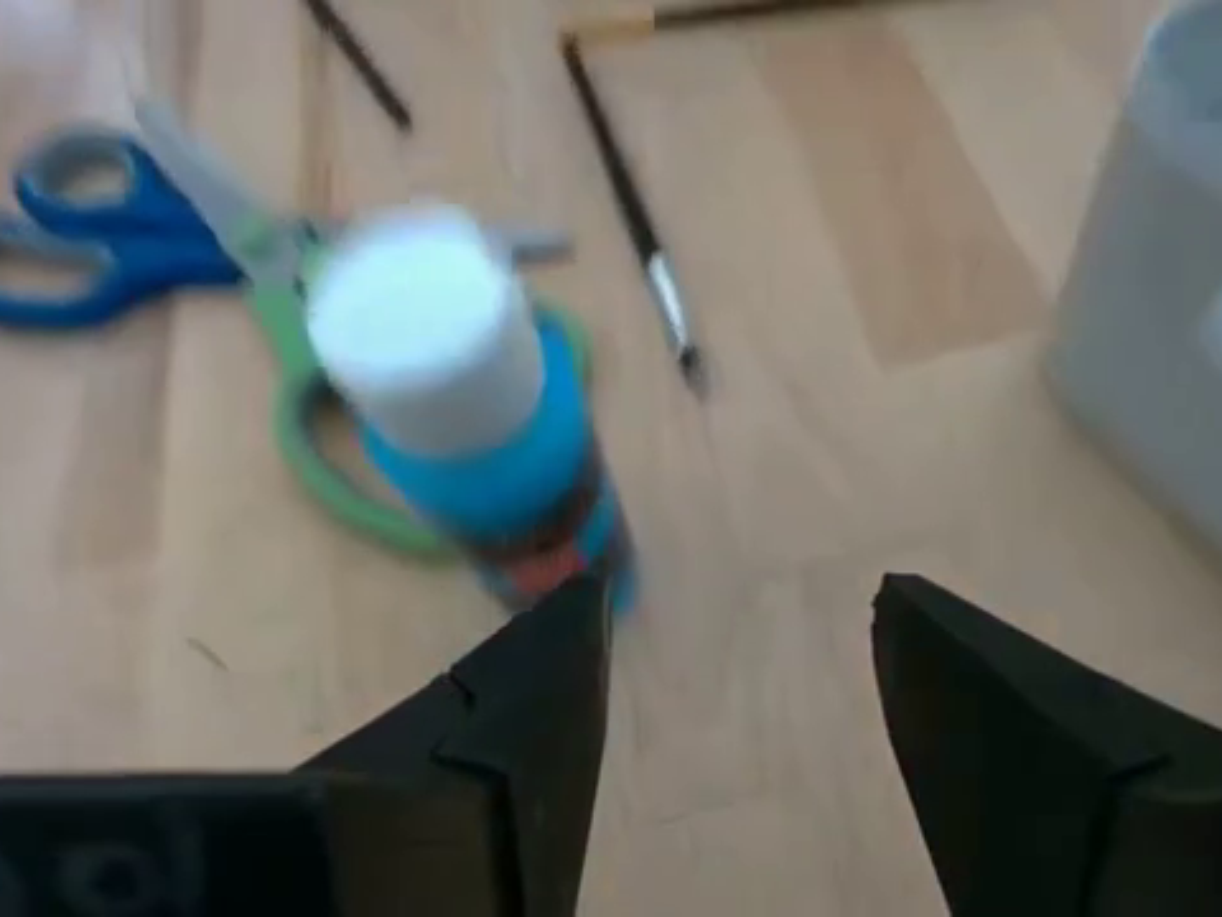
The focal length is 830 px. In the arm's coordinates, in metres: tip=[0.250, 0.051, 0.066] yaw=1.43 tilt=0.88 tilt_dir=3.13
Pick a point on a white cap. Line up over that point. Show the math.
White cap: at (464, 411)
Spot straight below the gripper: (770, 733)
Error right in the image ≈ -0.038 m
Error up in the image ≈ 0.026 m
Image right, in the arm's axes = (cos(yaw), sin(yaw)) = (cos(1.43), sin(1.43)) = (0.140, 0.990)
Image up, in the arm's axes = (-sin(yaw), cos(yaw)) = (-0.990, 0.140)
Move = error right × image right + error up × image up = -0.038 × (0.140, 0.990) + 0.026 × (-0.990, 0.140) = (-0.031, -0.034) m
Goal = tip + move = (0.250, 0.051) + (-0.031, -0.034) = (0.219, 0.017) m
Length of the move = √((-0.031)² + (-0.034)²) = 0.046 m
Already lined up (within 0.02 m)? 0.046 ≥ 0.02, so no
